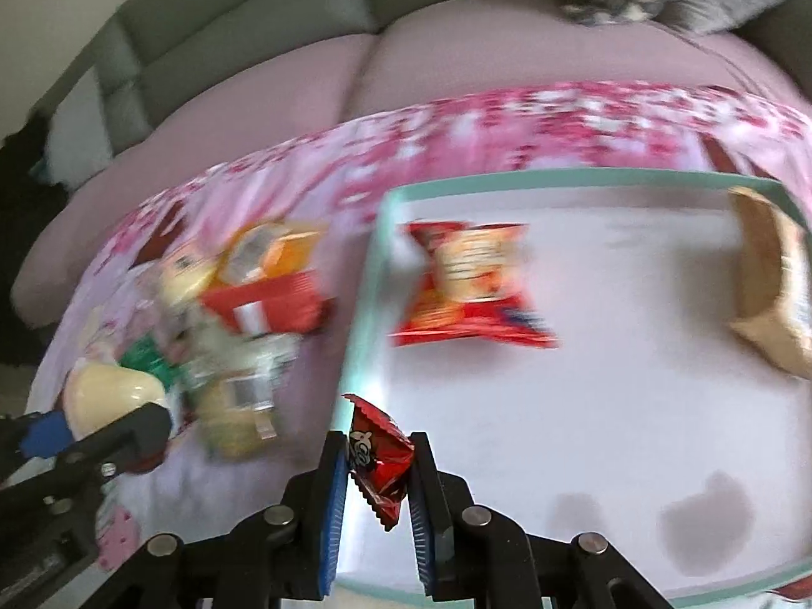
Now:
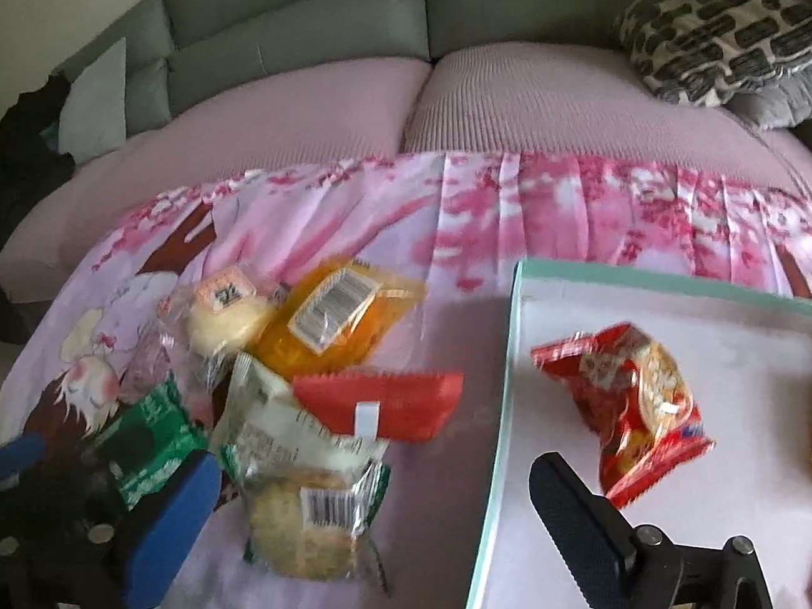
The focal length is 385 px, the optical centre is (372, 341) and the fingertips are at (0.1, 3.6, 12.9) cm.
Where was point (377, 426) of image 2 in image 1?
[267, 323]
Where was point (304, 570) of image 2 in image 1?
[237, 450]
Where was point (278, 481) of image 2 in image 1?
[213, 380]
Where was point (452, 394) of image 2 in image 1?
[314, 290]
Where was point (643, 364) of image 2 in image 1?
[456, 245]
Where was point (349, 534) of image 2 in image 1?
[254, 409]
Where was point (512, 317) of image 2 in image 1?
[379, 232]
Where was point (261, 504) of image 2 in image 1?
[205, 400]
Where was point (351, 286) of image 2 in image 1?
[265, 236]
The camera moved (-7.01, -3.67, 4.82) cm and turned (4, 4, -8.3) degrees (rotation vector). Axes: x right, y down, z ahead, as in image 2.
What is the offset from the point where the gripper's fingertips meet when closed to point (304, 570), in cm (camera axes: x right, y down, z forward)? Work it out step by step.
In image 1: (237, 450)
Lens distortion: large, but it mostly cancels out here
With the camera's turn undone = (237, 450) rotated by (-4, -4, 8.3) degrees = (186, 459)
Disparity in x = 186 - 304 = -118 px
Pixels from centre = 186 - 372 = -186 px
Depth = (focal length * move right - pixels from centre * move ahead) / disparity = (385 * (-7.01) - (-186) * 4.82) / (-118) = (-2698.85 - (-896.52)) / (-118) = -1802.33 / (-118) = 15.3 cm
Right of the camera: about -3.1 cm
Down from the camera: about 10.6 cm
From the fingertips = (right, down, depth) - fingertips = (-3.1, 10.6, 15.3) - (0.1, 3.6, 12.9) = (-3.2, 7.0, 2.4) cm
Between the fingers? no
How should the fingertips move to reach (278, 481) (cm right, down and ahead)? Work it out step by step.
In image 1: (213, 380)
Lens distortion: too large to triangulate
Estimated depth: about 15.3 cm
Right of the camera: about -4.0 cm
Down from the camera: about 5.9 cm
From the fingertips = (right, down, depth) - fingertips = (-4.0, 5.9, 15.3) - (0.1, 3.6, 12.9) = (-4.1, 2.3, 2.4) cm
Between the fingers? no
